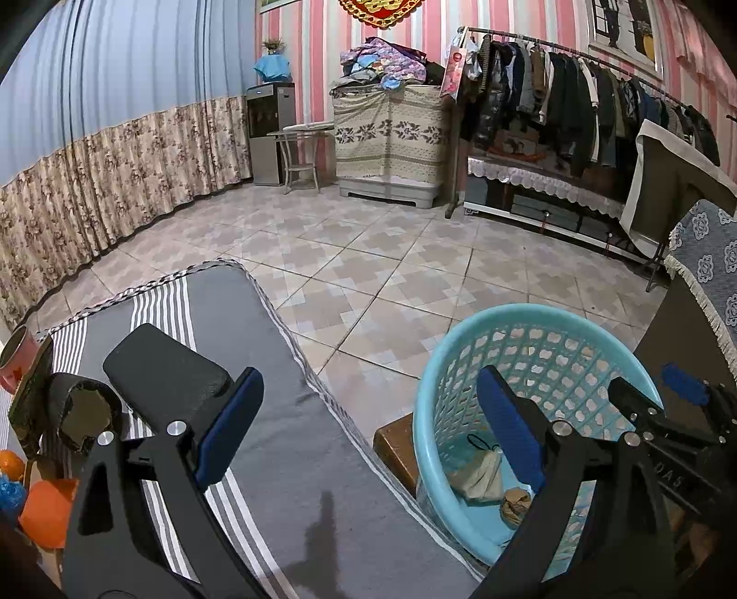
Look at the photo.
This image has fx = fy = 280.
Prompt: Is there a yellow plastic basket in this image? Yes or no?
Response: No

